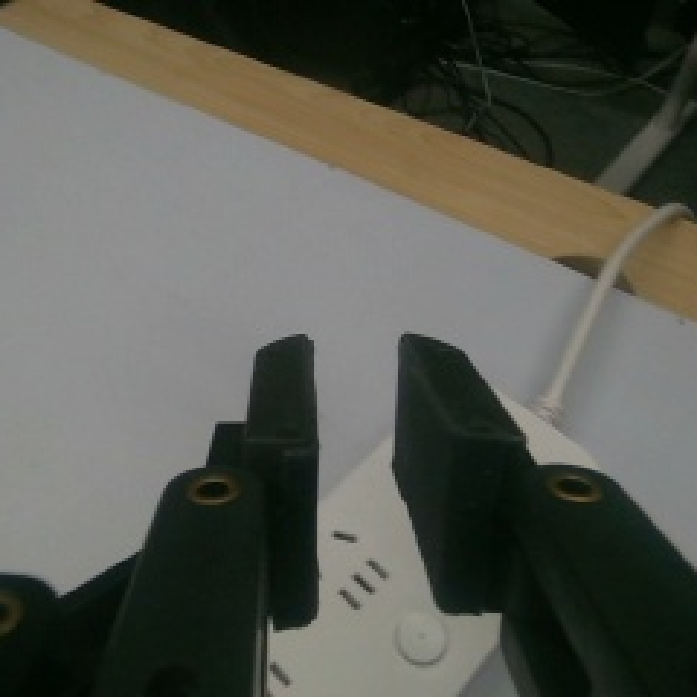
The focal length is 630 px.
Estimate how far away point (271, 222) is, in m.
0.337
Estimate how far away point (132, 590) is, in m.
0.058
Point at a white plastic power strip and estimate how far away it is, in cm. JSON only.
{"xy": [384, 646], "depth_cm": 17.9}
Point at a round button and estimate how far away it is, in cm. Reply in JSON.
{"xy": [422, 631], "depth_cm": 18.0}
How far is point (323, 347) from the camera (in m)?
0.285
